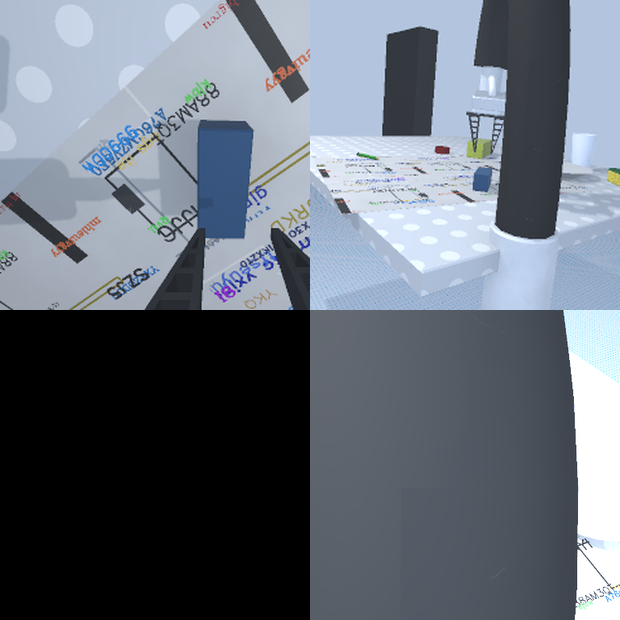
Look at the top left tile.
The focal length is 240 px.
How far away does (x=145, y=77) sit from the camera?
0.163m

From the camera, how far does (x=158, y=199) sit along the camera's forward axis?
186mm

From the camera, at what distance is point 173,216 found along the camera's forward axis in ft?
0.615

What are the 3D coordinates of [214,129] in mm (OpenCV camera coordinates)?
(33, -14, 127)

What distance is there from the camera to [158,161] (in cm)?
17.7

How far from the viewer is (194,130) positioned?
0.165 metres

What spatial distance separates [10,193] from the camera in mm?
211

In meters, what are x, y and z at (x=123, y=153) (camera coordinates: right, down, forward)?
(-0.020, 0.000, 0.182)

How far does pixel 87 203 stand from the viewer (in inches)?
7.87

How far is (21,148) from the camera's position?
7.80 inches

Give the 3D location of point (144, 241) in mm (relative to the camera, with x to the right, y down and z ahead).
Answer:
(-7, 71, 200)

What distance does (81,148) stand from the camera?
18.8 centimetres
